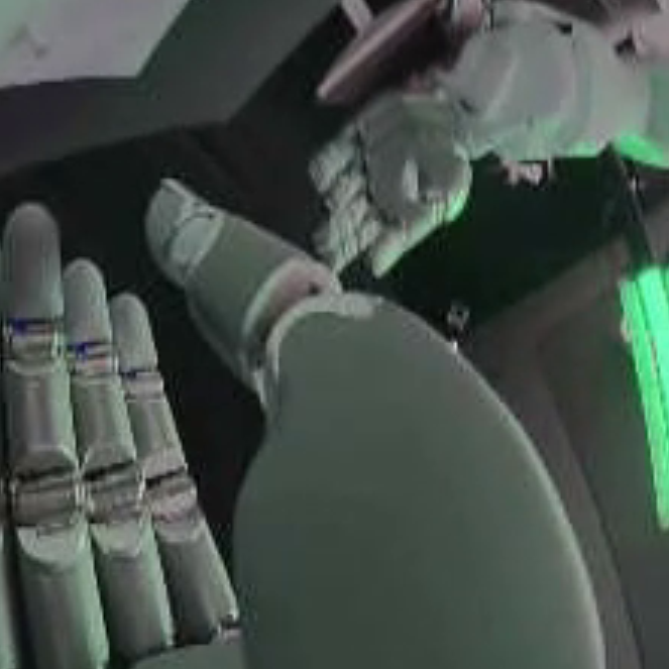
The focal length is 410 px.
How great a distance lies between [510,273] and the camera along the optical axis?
2.949 metres

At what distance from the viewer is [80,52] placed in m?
0.232

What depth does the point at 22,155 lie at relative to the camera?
0.269 meters

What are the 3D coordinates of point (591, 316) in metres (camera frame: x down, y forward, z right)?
(-0.135, 2.450, 1.680)

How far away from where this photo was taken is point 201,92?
0.506 metres

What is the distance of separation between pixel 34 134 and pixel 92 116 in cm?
7.0

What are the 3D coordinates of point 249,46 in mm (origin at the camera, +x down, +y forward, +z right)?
(-313, 501, -100)

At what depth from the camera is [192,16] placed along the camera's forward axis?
325 mm

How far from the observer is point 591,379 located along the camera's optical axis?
2214 millimetres

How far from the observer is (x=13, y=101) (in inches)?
8.18

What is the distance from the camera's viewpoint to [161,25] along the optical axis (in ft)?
0.967

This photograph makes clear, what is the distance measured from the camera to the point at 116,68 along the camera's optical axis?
289mm

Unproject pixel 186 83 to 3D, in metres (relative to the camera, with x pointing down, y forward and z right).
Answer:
(-0.248, 0.442, -0.166)
